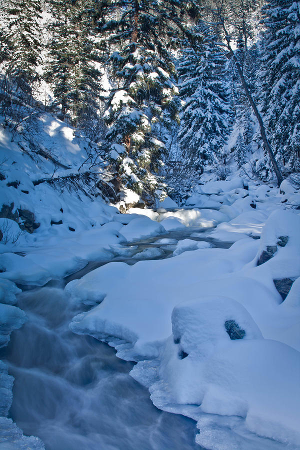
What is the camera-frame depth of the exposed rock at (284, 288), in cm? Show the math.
Edges: (283, 278), (283, 301)
Actual span across the line of sight ≈ 28.4 cm
Apparent span = 301 - 278 = 23 px
Focal length ≈ 260 px
Depth = focal length · actual span / apparent span = 260 · 28.4 / 23 = 321.0 cm
